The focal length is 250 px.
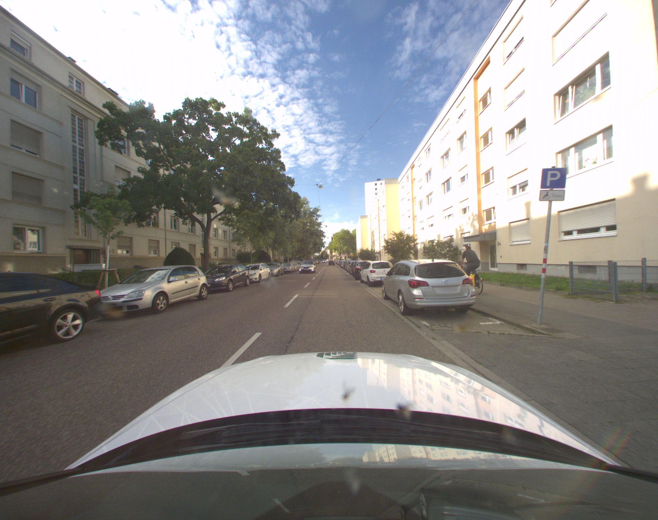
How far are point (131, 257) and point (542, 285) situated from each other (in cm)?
2966

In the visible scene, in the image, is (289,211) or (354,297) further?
(289,211)

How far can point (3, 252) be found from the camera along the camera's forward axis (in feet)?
45.2

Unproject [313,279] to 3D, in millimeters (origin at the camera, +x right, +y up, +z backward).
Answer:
(-1597, -1678, -20063)

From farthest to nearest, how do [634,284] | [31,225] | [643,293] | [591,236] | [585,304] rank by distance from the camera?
[31,225] > [591,236] > [634,284] > [643,293] > [585,304]

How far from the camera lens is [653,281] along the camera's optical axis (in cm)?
819

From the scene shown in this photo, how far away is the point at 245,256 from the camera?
4106 centimetres

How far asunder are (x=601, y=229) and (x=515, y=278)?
15.6 feet

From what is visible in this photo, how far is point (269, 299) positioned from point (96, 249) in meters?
19.1

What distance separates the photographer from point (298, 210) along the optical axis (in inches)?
773

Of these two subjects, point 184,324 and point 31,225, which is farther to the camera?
point 31,225

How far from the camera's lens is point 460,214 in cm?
2167

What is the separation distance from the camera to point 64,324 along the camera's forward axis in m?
4.97

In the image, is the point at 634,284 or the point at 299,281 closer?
the point at 634,284

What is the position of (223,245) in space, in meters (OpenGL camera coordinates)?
(-18.90, 2.15, -42.28)

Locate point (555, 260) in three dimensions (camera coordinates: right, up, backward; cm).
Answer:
(1082, -12, -1202)

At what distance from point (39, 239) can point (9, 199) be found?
9.32ft

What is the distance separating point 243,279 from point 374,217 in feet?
170

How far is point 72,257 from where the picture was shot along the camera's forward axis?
58.0ft

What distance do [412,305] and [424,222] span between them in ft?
90.8

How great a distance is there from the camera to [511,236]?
1518cm

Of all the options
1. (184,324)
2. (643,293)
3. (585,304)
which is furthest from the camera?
(643,293)

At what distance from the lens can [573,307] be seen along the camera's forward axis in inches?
255
